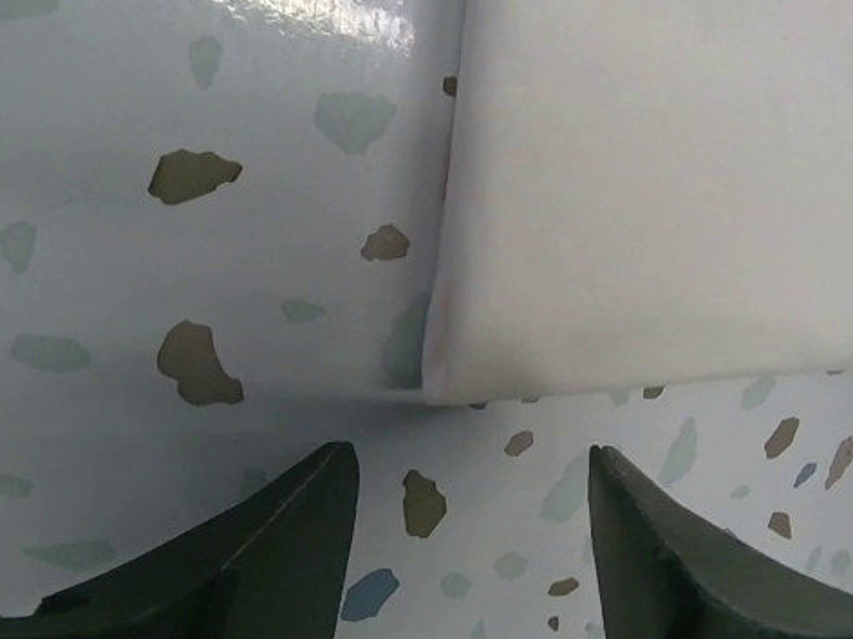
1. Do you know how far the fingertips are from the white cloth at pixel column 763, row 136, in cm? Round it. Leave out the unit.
11
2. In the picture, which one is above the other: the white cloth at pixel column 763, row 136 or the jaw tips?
the white cloth at pixel column 763, row 136
